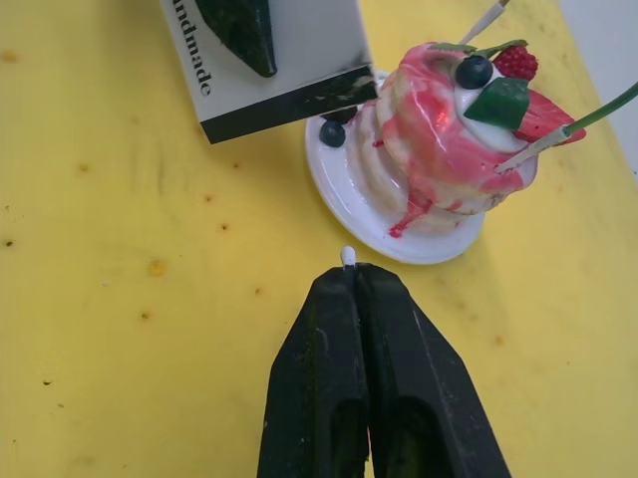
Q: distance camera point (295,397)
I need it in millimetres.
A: I'd say 61 mm.
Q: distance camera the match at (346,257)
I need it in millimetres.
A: I'd say 103 mm.
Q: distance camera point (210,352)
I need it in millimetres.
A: I'd say 160 mm.
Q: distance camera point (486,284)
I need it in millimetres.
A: I'd say 236 mm.
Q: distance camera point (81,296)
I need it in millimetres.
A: I'd say 148 mm.
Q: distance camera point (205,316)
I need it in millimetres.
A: I'd say 164 mm.
